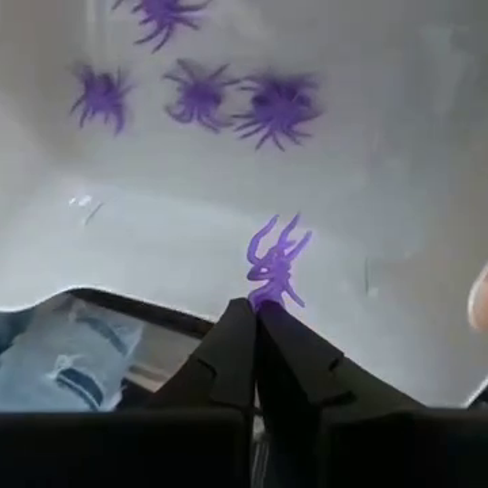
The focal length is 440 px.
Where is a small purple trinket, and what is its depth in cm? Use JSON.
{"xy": [282, 106], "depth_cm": 18.0}
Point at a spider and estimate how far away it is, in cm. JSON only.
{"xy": [201, 88], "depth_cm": 18.5}
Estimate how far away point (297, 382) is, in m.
0.07
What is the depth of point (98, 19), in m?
0.18
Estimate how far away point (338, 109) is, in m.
0.17
